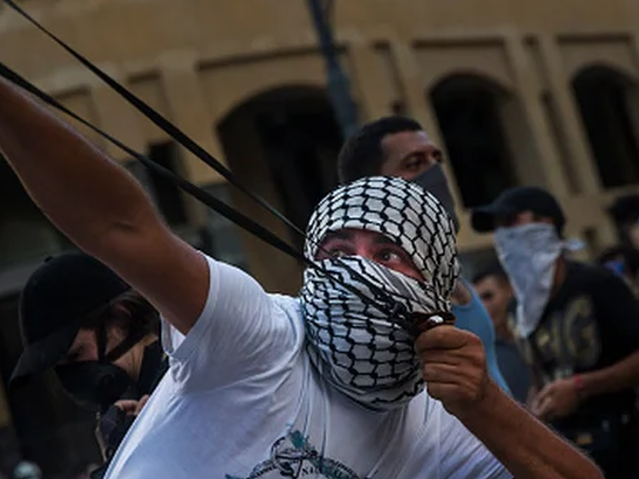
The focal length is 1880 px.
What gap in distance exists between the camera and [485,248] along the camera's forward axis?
85.1 feet

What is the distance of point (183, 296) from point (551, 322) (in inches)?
172

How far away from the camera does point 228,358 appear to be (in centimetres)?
281

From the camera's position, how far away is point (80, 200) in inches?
102

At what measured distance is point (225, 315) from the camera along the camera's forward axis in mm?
2765

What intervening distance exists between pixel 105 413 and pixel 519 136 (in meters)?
25.2

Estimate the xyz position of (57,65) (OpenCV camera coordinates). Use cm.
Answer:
(-329, -219, 2359)

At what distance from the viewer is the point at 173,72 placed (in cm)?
2396

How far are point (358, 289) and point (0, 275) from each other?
74.1 feet

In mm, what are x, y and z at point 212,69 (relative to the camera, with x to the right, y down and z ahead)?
(-1394, -2211, 24410)

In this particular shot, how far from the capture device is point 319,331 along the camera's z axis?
2.92m

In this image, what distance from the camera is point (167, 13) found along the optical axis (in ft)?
79.2

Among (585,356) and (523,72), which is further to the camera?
(523,72)

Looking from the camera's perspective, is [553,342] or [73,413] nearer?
[553,342]

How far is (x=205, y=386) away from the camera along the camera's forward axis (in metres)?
2.84

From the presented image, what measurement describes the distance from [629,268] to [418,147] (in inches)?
258

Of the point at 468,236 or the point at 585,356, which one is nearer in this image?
the point at 585,356

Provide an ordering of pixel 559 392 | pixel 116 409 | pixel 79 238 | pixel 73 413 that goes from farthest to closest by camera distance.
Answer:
pixel 73 413, pixel 559 392, pixel 116 409, pixel 79 238

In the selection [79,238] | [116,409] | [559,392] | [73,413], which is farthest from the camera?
[73,413]

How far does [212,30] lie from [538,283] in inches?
701

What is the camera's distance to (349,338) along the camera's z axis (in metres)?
2.87

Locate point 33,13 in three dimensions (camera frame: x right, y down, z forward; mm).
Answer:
(-3647, -2882, 23911)

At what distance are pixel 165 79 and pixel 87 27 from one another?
1.17 meters
